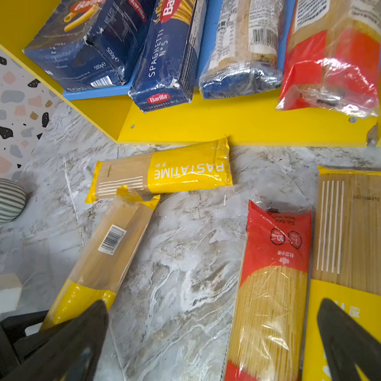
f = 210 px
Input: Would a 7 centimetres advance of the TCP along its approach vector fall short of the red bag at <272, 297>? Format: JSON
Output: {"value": true}
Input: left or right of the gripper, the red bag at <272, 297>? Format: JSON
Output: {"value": "right"}
